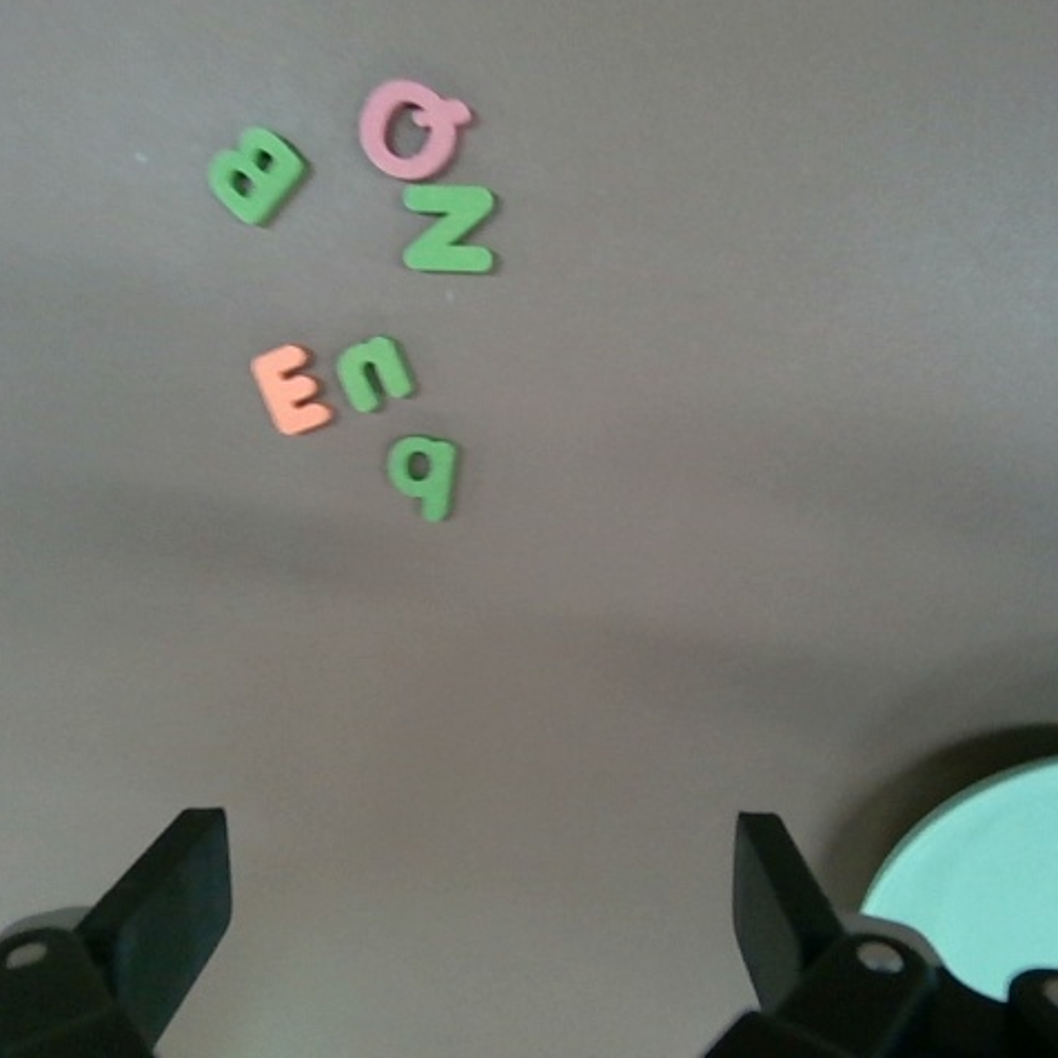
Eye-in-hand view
> Width of the green letter at 431,482 please. Report lengths in inches. Tell me briefly.
Somewhere near 1.0 in.
> What's the depth to the green letter at 431,482 (inches)? Answer in a sentence.
The depth is 13.4 in.
